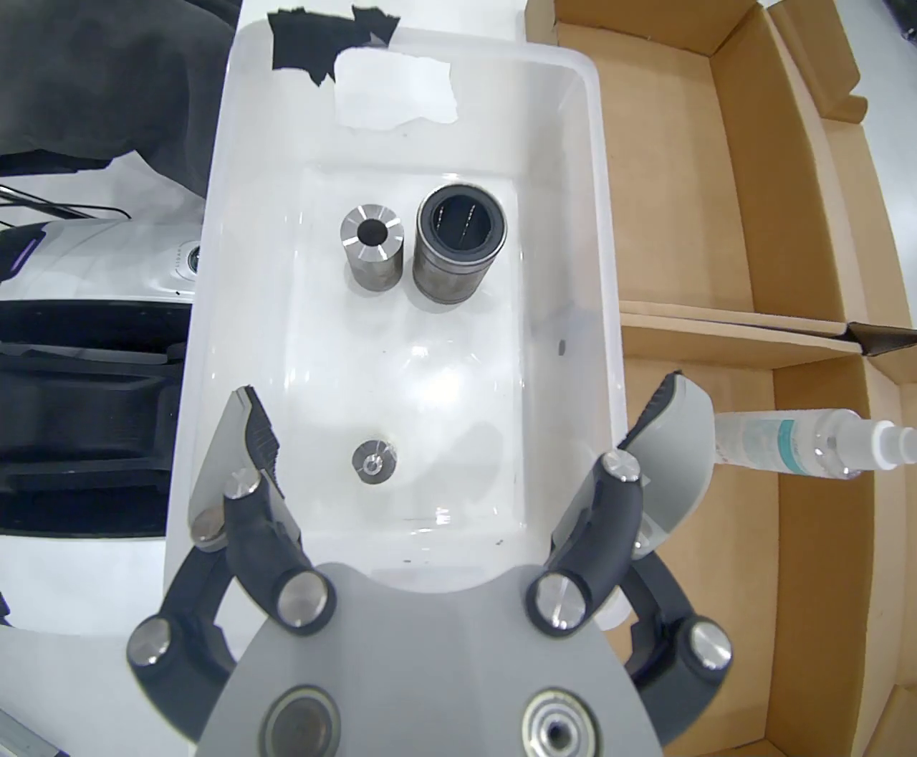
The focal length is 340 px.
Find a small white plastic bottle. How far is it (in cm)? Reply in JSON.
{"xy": [804, 442], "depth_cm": 18.0}
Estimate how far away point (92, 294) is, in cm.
43.2
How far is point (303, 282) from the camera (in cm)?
24.5
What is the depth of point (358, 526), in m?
0.23
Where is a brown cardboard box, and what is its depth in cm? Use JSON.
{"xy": [759, 274], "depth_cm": 27.9}
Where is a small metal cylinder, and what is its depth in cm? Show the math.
Pixel: (460, 221)
Opposite edges: (415, 240), (500, 248)
Size in pixels = sqrt((500 - 415)**2 + (248 - 240)**2) = 85 px
Actual size ~ 4.8 cm
Depth = focal length * actual size / size in pixels = 340 * 4.8 / 85 = 19.2 cm
